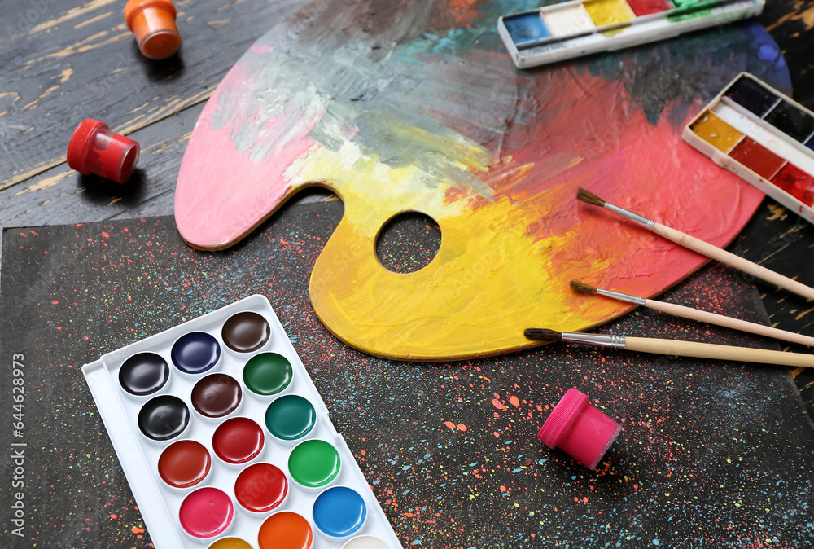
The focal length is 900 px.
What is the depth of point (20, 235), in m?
0.473
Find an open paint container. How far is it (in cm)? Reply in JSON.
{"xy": [234, 440], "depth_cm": 41.7}
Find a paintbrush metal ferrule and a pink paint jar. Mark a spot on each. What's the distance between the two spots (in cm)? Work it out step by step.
Paintbrush metal ferrule: pixel (595, 340), depth: about 44.4 cm
Pink paint jar: pixel (579, 429), depth: about 41.5 cm
Offset across the image: about 4.1 cm
Depth offset = 44.4 - 41.5 = 2.9 cm
Total distance = sqrt(offset across the image^2 + depth offset^2) = sqrt(4.1^2 + 2.9^2) = 5.0 cm
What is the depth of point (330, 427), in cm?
42.0
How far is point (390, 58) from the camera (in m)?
0.527
